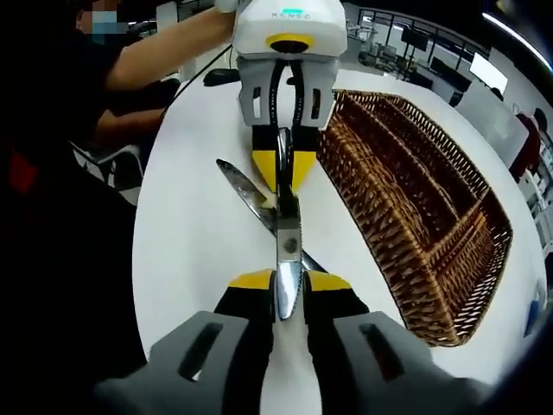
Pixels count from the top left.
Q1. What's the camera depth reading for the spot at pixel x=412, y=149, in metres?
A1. roughly 0.239 meters

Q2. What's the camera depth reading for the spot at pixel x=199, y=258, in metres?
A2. roughly 0.138 meters

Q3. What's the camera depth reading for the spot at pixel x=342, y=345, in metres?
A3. roughly 0.043 meters

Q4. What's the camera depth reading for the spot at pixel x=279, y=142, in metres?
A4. roughly 0.164 meters

